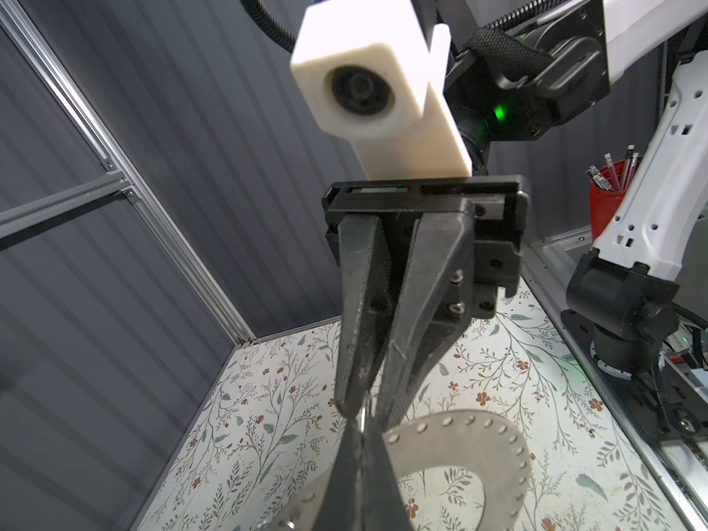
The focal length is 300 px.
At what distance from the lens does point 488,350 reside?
1.565 feet

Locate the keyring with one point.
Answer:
(464,436)

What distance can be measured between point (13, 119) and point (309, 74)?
28.03 inches

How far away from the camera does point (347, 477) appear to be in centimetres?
7.0

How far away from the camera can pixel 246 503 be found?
44.1cm

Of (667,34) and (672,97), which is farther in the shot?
(672,97)

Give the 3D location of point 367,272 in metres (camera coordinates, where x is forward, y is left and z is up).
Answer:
(0.128, -0.006, -0.003)

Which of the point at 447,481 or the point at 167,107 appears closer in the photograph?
the point at 447,481

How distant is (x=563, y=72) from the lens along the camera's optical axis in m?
0.17

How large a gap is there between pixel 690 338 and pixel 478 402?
0.27 meters

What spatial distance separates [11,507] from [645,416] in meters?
0.79

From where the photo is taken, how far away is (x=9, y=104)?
509mm

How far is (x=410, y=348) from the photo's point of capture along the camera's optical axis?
0.11m

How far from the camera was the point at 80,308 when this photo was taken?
0.53 meters

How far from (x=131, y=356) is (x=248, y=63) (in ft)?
1.84

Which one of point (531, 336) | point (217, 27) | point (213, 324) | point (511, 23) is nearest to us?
point (511, 23)

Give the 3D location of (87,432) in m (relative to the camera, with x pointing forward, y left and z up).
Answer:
(0.493, 0.433, -0.254)

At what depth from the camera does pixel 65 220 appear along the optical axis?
0.54 metres
